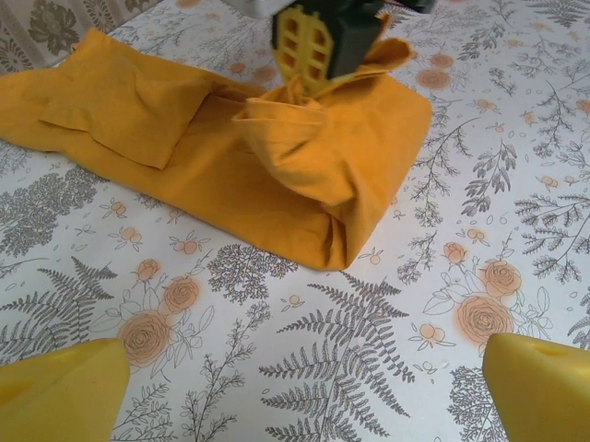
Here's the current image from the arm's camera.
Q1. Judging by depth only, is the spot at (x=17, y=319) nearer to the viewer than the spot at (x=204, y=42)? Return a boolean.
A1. True

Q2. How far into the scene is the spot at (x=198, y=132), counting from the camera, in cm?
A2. 36.7

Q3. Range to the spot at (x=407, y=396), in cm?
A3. 23.5

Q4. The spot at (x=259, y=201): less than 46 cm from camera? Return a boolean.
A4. True

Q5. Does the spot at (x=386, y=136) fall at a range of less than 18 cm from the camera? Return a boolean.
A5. False

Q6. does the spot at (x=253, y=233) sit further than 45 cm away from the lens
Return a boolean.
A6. False

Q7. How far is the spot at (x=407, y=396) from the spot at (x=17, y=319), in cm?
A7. 29.8

